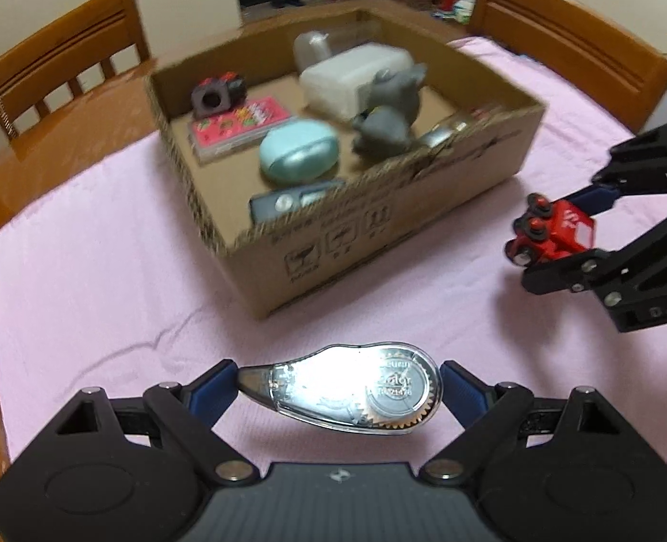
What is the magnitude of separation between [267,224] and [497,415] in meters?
0.12

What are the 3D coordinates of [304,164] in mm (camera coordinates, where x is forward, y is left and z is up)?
(235, 20, 72)

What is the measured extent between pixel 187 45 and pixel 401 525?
0.63 m

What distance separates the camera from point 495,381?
18.7 centimetres

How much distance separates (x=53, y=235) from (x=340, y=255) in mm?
267

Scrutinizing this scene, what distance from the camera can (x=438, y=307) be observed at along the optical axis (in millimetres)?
213

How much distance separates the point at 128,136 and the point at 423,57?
31.7 cm

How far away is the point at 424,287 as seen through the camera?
0.22 meters

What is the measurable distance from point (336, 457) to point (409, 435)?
0.134ft

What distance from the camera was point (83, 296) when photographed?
0.22m

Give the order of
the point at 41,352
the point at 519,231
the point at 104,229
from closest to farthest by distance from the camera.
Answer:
1. the point at 519,231
2. the point at 41,352
3. the point at 104,229

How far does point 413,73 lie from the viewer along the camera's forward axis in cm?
22.6

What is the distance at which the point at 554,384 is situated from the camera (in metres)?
0.18

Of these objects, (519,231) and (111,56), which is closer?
(519,231)

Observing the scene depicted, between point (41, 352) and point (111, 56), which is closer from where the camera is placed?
point (41, 352)

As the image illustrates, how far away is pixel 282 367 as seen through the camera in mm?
140

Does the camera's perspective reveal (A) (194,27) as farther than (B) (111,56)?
Yes

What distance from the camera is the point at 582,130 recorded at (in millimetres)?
315

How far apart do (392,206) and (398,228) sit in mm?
27

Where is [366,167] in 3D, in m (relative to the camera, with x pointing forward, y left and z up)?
(0.256, -0.024, 0.077)

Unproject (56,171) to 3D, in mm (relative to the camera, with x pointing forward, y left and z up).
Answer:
(304, 317, 117)

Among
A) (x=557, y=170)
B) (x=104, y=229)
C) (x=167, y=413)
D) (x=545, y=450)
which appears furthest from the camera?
(x=557, y=170)

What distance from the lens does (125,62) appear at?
57.48 inches
